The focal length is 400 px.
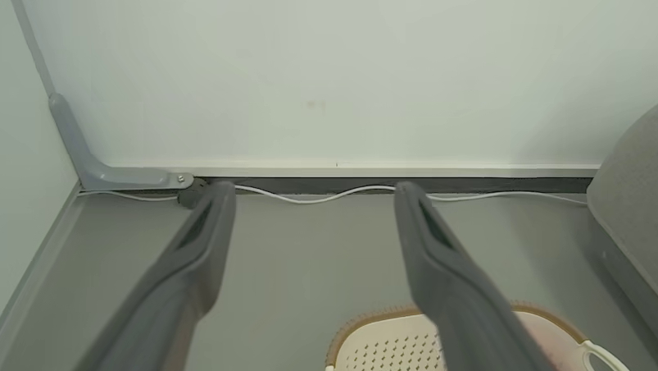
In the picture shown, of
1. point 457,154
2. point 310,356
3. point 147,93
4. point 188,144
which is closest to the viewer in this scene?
point 310,356

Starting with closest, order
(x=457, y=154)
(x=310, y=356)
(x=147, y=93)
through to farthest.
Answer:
(x=310, y=356) < (x=147, y=93) < (x=457, y=154)

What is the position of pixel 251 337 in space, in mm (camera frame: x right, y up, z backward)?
(-104, -203, -527)

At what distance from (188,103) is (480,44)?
1.490 feet

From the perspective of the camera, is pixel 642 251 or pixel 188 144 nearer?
pixel 642 251

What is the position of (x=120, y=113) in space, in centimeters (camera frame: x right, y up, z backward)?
(-32.9, 11.3, -60.3)

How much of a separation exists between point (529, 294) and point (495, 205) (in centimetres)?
19.0

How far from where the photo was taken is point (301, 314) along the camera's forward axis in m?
0.56

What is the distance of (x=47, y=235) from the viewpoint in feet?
1.76

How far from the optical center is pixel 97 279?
0.57 meters

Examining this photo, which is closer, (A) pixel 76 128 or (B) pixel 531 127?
(A) pixel 76 128

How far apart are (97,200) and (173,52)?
1.046 ft

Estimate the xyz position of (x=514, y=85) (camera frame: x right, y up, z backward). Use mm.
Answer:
(296, 160, -656)

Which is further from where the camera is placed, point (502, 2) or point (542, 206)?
point (542, 206)

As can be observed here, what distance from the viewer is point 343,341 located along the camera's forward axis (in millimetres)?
395

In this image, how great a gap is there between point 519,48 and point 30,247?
75.3cm

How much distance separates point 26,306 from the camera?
0.51 meters

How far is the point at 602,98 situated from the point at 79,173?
2.882 ft

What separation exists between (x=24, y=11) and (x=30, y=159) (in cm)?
19.5

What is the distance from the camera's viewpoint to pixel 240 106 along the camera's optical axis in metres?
0.62

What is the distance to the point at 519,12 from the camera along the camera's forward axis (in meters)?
0.58

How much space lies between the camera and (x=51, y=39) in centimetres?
51.1

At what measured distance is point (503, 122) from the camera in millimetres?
701
